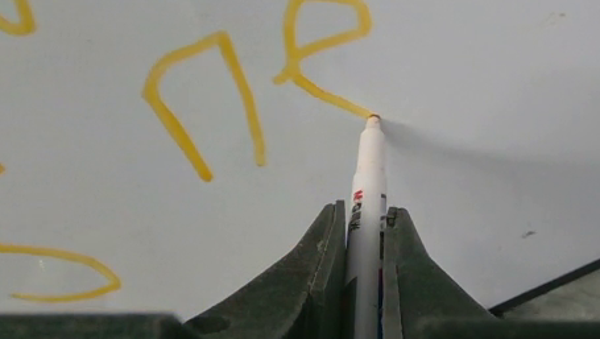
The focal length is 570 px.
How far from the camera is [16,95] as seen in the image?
0.580 feet

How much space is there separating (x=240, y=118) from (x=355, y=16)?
0.05 meters

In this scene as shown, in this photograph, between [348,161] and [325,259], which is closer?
[325,259]

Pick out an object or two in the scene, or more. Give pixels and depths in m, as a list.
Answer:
- white marker (364, 205): 0.147 m

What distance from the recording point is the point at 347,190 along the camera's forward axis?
0.20 m

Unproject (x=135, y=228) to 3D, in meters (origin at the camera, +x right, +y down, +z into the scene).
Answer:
(-0.055, 0.020, 0.209)

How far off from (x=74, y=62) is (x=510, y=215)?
0.16 metres

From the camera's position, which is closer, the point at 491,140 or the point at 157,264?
the point at 491,140

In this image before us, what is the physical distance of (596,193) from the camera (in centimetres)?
21.4

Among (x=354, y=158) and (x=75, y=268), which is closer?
(x=354, y=158)

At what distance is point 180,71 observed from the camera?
0.17m

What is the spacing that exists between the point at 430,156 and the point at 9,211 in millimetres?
140

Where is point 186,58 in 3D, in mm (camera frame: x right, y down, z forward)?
(-32, -32, 172)

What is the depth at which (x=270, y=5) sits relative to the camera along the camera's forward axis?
0.16 metres

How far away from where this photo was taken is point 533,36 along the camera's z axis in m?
0.17

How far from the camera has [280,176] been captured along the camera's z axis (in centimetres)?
19.9

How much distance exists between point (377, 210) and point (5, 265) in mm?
140

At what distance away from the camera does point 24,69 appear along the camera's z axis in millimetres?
172
